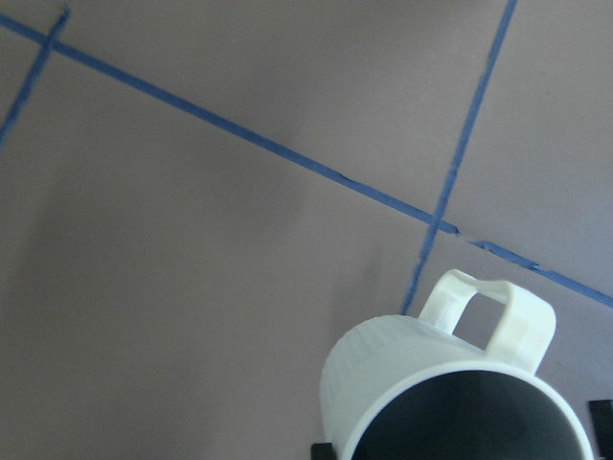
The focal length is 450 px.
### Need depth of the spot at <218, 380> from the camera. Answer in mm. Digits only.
409

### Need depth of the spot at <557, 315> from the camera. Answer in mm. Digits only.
472

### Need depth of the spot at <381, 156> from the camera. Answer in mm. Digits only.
451

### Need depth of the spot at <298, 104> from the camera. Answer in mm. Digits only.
440

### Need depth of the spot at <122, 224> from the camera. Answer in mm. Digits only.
404

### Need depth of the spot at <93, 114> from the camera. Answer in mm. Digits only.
406

